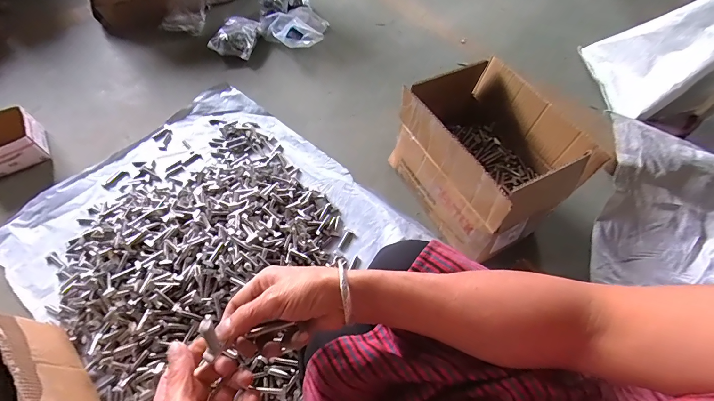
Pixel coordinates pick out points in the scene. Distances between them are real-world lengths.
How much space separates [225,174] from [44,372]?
0.488 meters

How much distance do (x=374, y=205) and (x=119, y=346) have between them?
59.4 cm

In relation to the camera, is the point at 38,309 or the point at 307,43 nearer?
the point at 38,309

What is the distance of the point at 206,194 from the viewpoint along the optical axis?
0.806 meters

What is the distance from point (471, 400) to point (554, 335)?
0.102 metres

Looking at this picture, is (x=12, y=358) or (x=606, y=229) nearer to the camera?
(x=12, y=358)

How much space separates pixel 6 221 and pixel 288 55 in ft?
2.920

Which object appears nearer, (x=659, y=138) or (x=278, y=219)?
(x=278, y=219)

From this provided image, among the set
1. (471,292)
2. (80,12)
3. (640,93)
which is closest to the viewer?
(471,292)

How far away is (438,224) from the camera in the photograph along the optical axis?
0.801 m

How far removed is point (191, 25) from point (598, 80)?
1404 mm

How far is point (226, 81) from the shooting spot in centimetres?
108.6

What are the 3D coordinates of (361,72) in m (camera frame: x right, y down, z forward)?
(0.013, -0.415, 1.099)

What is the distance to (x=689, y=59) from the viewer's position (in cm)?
87.9

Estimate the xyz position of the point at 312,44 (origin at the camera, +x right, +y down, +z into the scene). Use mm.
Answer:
(-151, -530, 1153)

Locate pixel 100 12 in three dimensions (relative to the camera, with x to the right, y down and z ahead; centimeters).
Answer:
(-89.7, -65.9, 118.3)

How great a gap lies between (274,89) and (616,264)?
1047 millimetres

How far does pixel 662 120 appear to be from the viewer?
3.274ft

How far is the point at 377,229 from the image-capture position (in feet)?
2.710

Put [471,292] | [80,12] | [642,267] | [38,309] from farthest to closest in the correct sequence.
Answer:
[80,12] > [642,267] > [38,309] > [471,292]

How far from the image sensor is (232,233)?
2.315 ft

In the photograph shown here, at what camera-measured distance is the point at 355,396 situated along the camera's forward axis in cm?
32.4

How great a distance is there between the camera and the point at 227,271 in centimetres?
66.1
